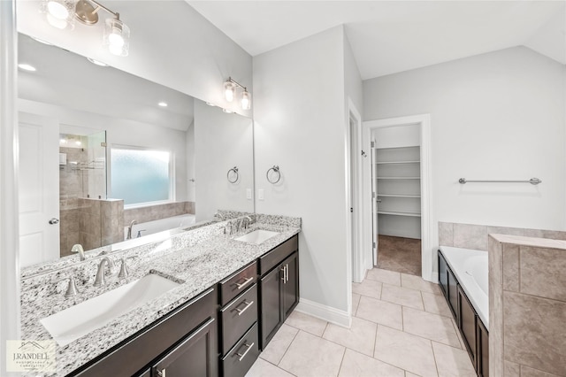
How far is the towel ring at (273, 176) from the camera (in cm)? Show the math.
Edge pixels: (273, 165), (273, 184)
Real span ≈ 20.6 cm
Apparent span = 184 - 165 = 19 px
Focal length ≈ 220 px
Distance from the camera = focal length × real span / apparent span = 220 × 20.6 / 19 = 238.5 cm
